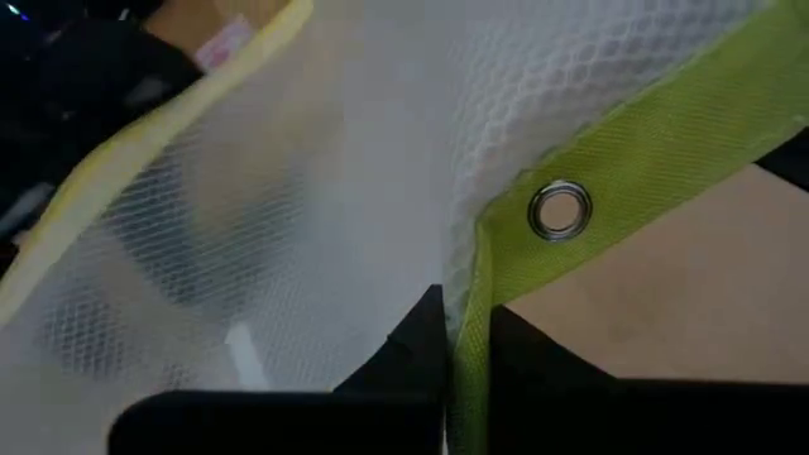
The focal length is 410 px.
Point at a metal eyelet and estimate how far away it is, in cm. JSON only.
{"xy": [560, 187], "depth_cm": 9.4}
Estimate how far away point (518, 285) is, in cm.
10.1
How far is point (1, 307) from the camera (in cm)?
17.5
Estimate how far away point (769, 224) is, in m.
0.14
